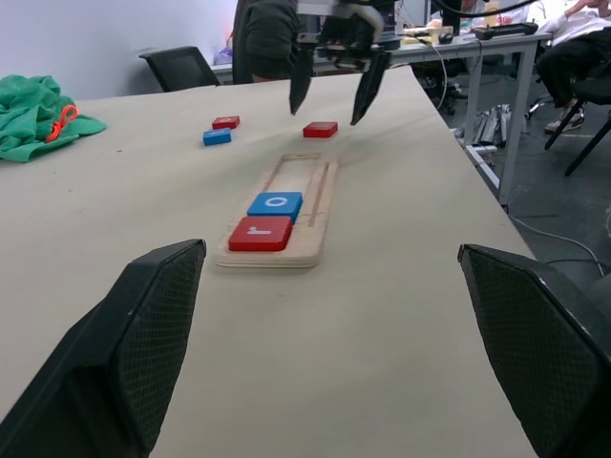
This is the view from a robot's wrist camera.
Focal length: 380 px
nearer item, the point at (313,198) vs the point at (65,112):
point at (313,198)
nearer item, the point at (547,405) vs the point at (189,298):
point at (547,405)
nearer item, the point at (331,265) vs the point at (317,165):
point at (331,265)
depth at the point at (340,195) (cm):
26
